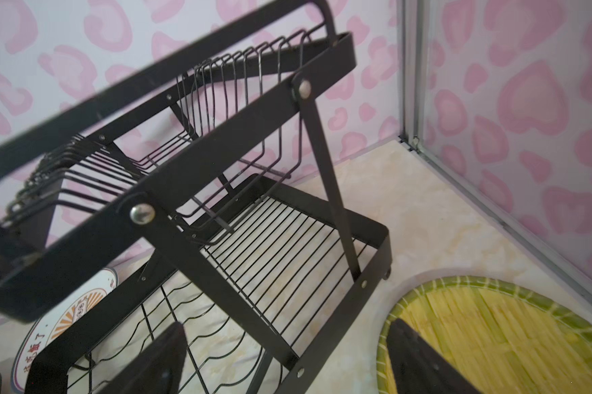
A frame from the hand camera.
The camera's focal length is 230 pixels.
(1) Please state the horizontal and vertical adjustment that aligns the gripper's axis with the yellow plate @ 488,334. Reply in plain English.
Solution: To center the yellow plate @ 488,334 on the tool axis, the gripper moves 18.7cm to the right and 10.4cm down.
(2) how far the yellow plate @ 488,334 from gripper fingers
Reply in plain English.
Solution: The yellow plate @ 488,334 is located 22.6cm from the end effector's fingertips.
